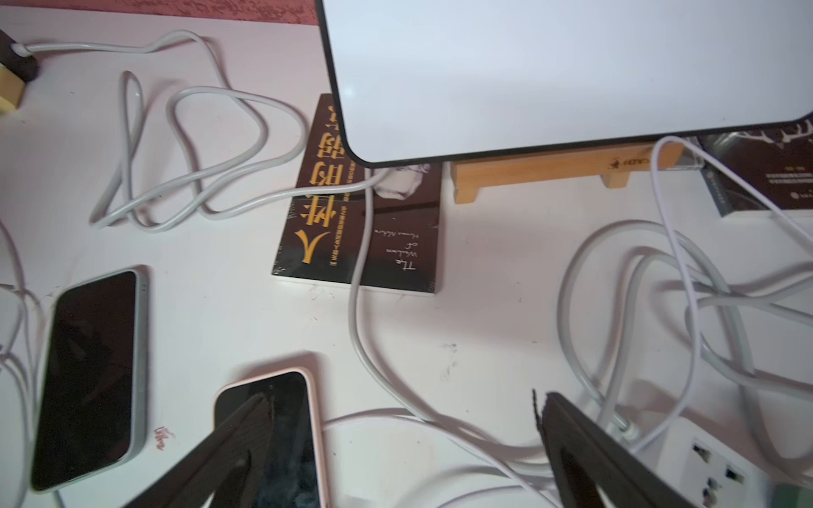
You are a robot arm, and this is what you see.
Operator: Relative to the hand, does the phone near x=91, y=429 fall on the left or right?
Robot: Left
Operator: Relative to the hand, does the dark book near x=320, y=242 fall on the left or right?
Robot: Left
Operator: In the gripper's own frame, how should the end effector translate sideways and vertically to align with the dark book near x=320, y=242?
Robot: 76 millimeters to the left / 24 millimeters down
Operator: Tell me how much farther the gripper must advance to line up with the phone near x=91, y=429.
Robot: 73 millimeters
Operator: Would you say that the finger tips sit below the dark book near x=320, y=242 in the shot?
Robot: Yes
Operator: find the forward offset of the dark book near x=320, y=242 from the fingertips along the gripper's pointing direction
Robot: 175 millimeters
